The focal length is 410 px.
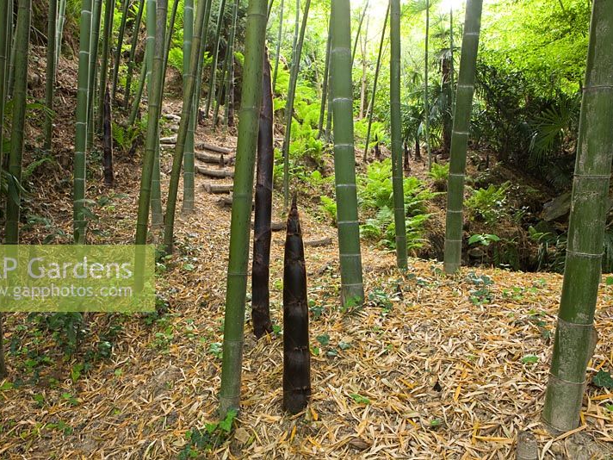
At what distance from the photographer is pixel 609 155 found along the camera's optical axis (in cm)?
141

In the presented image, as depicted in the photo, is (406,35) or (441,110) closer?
(441,110)

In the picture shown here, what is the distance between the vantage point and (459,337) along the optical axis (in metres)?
2.21

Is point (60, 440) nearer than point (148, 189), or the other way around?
point (60, 440)

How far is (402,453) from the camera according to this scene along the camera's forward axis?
5.40 ft

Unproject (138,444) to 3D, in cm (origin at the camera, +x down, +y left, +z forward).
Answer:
(103, 81, 196)

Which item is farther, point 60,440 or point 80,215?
point 80,215

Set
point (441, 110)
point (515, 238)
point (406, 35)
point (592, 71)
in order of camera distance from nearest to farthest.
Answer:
point (592, 71)
point (515, 238)
point (441, 110)
point (406, 35)

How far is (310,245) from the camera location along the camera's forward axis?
5.15 meters

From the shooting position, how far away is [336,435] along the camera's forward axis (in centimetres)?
175

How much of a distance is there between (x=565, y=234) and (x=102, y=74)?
6188 millimetres

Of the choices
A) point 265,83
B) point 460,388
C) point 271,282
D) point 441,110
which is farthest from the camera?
point 441,110

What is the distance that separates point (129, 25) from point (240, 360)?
980 centimetres

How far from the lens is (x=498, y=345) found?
210 centimetres

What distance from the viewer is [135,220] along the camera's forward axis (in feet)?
14.7

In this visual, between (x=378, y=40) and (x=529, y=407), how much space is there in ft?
57.0

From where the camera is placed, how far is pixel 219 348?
2.43m

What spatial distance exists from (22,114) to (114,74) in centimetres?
424

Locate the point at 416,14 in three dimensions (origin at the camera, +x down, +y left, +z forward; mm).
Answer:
(-5175, -2628, 10026)

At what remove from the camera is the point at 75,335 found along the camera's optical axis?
259 centimetres

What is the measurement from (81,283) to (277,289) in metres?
1.46

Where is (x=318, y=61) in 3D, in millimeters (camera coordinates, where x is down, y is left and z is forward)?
(-6143, -448, 15140)

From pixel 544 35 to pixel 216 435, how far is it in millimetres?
7845
